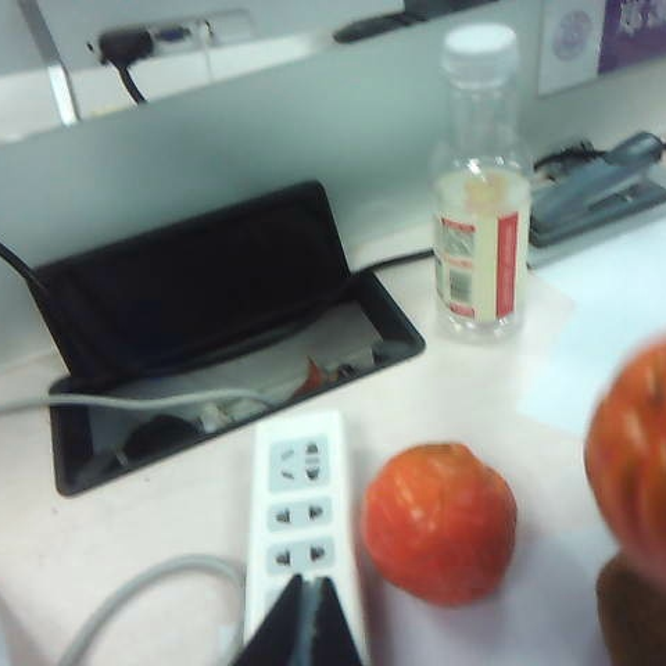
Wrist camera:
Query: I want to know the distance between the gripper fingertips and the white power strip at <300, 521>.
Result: About 243 mm
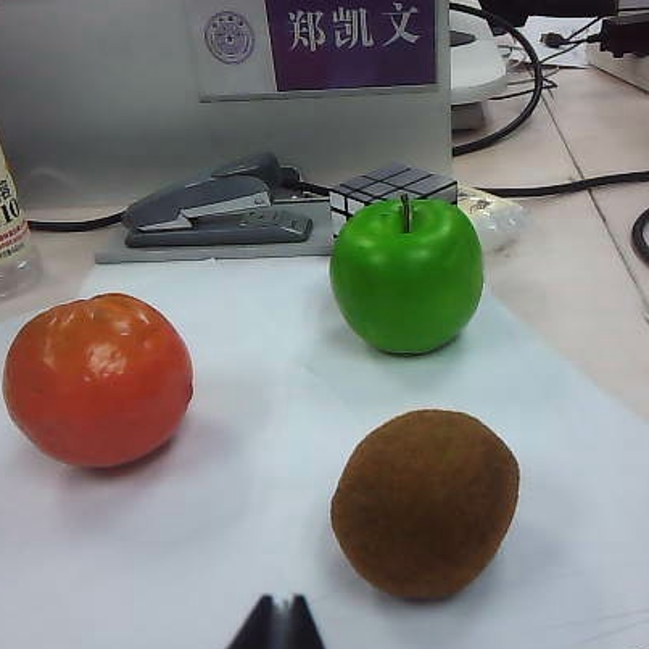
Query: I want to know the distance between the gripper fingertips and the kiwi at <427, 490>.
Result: About 142 mm
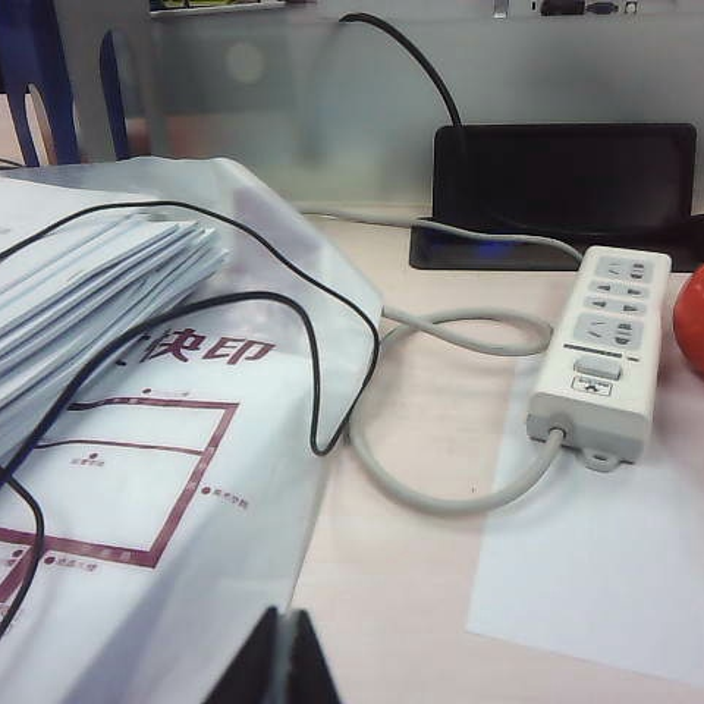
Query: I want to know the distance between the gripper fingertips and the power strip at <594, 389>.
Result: About 266 mm
